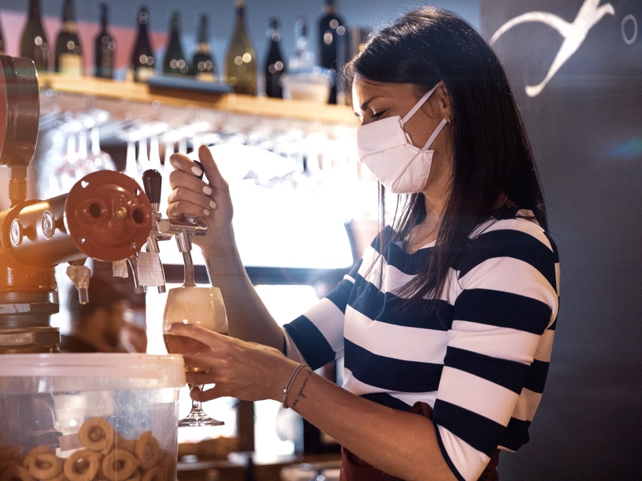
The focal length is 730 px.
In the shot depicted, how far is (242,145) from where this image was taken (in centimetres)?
304

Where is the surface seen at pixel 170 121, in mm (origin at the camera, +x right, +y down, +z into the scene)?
(-568, -449, 2759)

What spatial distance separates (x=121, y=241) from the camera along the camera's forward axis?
68 centimetres

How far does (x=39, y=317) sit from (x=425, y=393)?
22.6 inches

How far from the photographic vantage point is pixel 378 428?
1.00 metres

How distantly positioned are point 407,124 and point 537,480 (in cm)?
79

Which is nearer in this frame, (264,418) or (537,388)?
(537,388)

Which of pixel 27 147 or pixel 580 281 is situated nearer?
pixel 27 147

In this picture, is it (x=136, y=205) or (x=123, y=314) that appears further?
(x=123, y=314)

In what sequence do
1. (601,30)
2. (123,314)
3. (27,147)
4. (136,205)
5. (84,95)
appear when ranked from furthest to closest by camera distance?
1. (84,95)
2. (123,314)
3. (601,30)
4. (27,147)
5. (136,205)

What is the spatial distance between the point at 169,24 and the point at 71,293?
1.91m

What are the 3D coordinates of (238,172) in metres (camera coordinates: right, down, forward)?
(-0.32, -0.26, 2.84)

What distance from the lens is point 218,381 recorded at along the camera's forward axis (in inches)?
37.5

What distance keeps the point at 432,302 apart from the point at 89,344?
37.1 inches

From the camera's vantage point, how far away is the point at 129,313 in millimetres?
1715

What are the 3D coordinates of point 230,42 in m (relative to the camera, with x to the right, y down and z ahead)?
(-0.42, -0.93, 3.41)

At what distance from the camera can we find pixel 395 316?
3.81ft

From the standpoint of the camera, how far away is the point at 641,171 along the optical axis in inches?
50.8

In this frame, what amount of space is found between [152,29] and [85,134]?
1064 millimetres

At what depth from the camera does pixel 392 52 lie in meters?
1.21

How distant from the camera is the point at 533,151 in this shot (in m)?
1.59

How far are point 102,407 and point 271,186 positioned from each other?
2020mm

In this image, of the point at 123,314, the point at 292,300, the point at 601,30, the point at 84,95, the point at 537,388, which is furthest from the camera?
the point at 292,300
